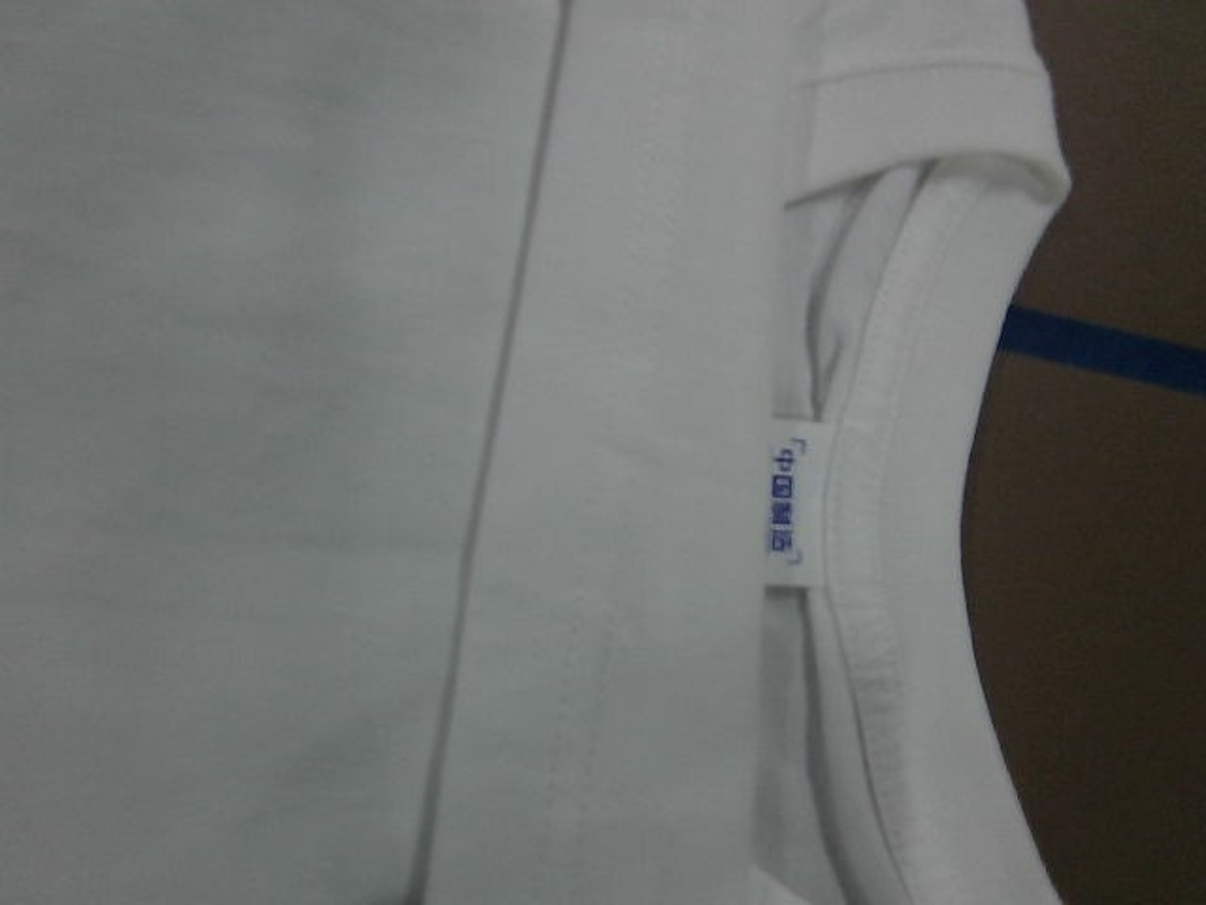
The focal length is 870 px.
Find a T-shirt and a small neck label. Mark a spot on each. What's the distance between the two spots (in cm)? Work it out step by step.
T-shirt: at (424, 315), depth ~ 14.0 cm
Small neck label: at (798, 466), depth ~ 15.6 cm
Difference in the image plane ~ 6.8 cm
Depth difference = 15.6 - 14.0 = 1.6 cm
Distance = sqrt(difference in the image plane**2 + depth difference**2) = sqrt(6.8**2 + 1.6**2) = 7.0 cm
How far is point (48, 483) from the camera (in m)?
0.125
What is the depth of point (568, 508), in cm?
14.0
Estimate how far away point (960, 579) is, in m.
0.162
